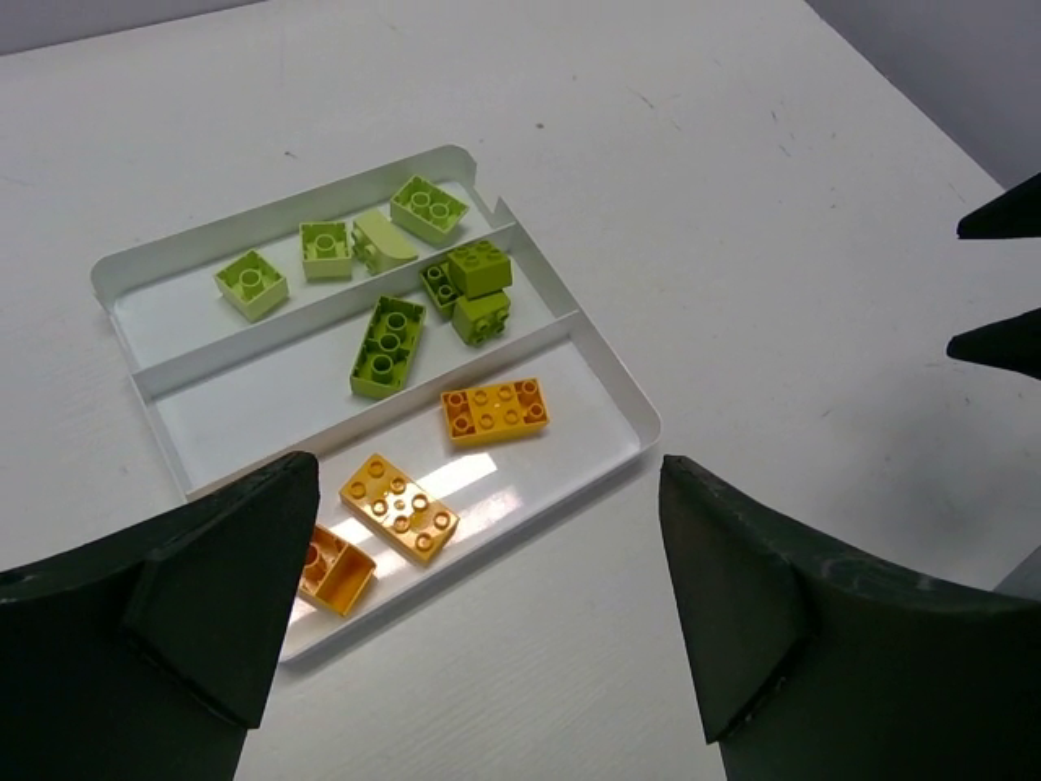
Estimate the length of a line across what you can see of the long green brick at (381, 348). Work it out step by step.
True size ≈ 3.3 cm
Edge pixels: (364, 342), (413, 359)
Apparent size = √((413 - 364)² + (359 - 342)²) = 52 px
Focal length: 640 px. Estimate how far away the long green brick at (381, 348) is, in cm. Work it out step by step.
Distance from the camera = focal length · true size / apparent size = 640 · 3.3 / 52 = 40.6 cm
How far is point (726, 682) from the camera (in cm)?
10.3
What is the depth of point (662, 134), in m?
0.562
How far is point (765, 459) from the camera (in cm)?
44.1
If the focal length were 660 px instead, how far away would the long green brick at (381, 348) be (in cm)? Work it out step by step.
Distance from the camera = focal length · true size / apparent size = 660 · 3.3 / 52 = 41.9 cm
